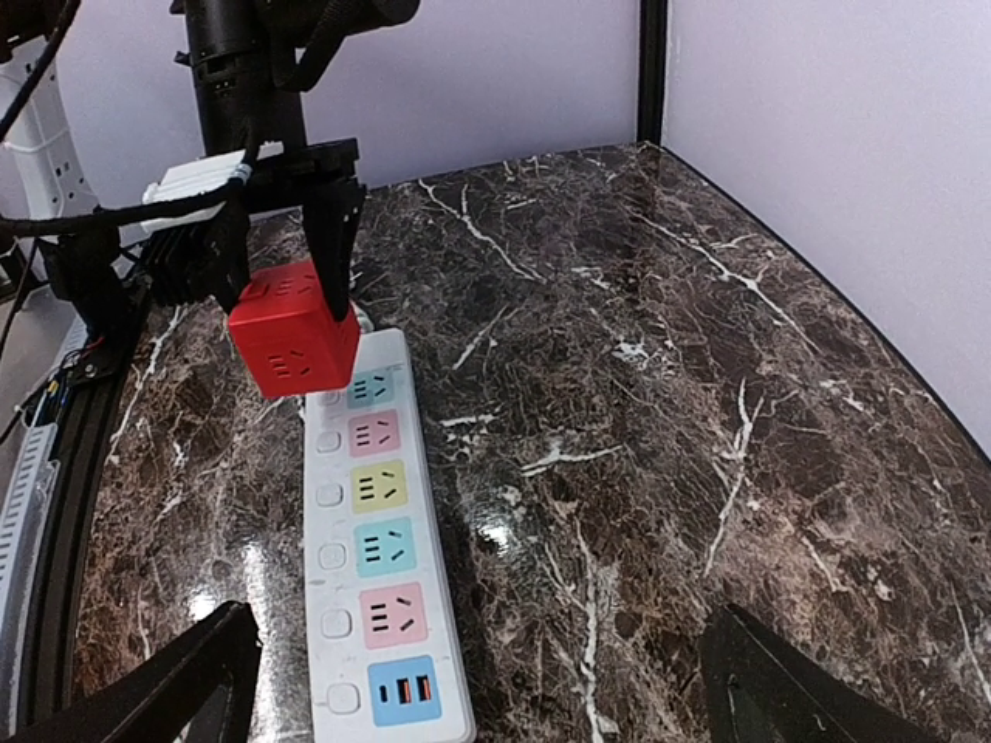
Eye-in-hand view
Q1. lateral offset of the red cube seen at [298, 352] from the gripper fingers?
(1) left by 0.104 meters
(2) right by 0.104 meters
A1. (1)

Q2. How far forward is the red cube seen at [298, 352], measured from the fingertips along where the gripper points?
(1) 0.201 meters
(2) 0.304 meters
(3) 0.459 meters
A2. (1)

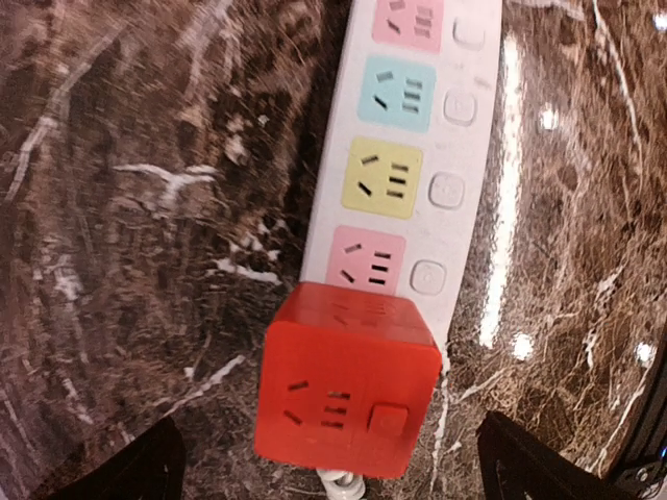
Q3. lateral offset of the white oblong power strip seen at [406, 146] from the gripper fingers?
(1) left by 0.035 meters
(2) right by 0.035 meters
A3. (2)

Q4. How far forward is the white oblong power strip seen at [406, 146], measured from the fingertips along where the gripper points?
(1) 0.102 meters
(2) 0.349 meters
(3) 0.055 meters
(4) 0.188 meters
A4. (1)

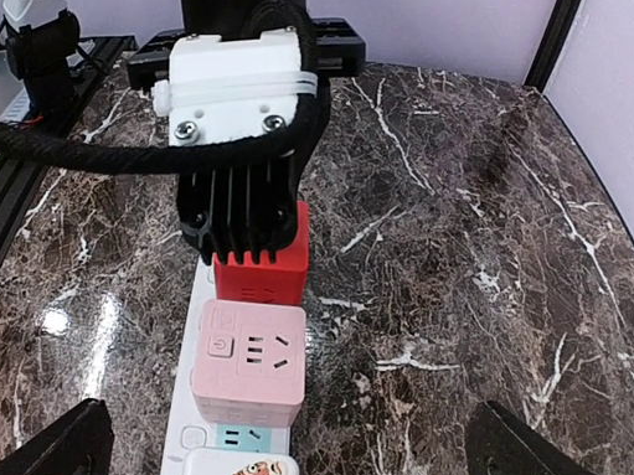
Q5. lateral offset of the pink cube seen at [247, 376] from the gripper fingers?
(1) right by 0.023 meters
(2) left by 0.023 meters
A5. (2)

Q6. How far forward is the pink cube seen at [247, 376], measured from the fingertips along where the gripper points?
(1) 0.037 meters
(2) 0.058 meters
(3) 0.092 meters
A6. (3)

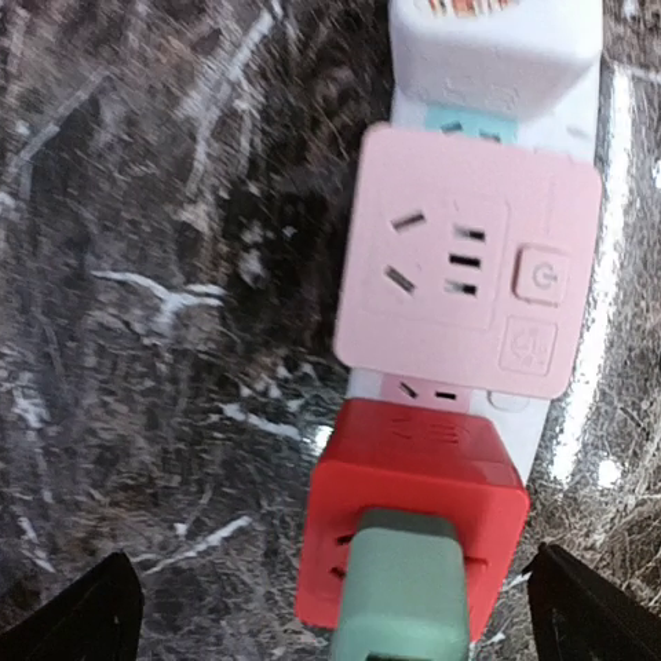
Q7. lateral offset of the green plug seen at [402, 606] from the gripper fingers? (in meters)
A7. right by 0.012 meters

